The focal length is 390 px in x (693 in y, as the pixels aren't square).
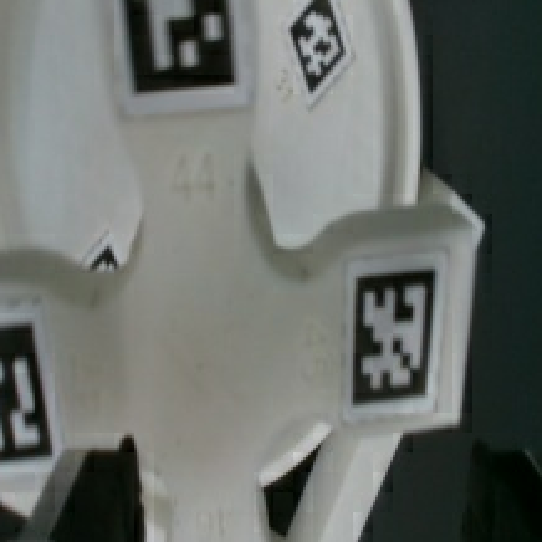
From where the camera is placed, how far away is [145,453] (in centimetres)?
9.3

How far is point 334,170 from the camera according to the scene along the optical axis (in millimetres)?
199

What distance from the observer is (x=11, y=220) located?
0.18 m

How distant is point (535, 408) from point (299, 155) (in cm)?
19.1

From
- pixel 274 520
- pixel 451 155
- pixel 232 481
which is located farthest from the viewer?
pixel 274 520

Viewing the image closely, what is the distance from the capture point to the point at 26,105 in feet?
0.57

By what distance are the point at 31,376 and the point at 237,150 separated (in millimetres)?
52

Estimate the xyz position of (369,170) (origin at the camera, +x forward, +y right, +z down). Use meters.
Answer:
(0.201, 0.051, -0.029)

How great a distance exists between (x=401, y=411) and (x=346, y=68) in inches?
4.58

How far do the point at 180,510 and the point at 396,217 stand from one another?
6.6 centimetres

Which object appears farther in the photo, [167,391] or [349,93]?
[349,93]

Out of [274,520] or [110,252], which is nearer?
[110,252]

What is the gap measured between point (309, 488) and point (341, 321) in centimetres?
16.1

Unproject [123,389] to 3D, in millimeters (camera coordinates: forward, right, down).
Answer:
(89, -33, 15)

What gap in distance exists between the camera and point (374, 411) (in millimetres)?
99

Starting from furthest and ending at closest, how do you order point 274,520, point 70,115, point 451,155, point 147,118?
point 274,520 → point 451,155 → point 70,115 → point 147,118

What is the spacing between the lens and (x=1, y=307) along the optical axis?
0.08m

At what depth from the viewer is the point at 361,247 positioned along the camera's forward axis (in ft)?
0.30

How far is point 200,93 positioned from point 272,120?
0.11 metres

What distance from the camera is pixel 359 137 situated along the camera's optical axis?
0.20 metres

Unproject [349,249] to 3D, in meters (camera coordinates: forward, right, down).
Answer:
(0.090, 0.018, -0.003)

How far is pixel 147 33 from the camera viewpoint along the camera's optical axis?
0.245 feet

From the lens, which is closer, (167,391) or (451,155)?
(167,391)
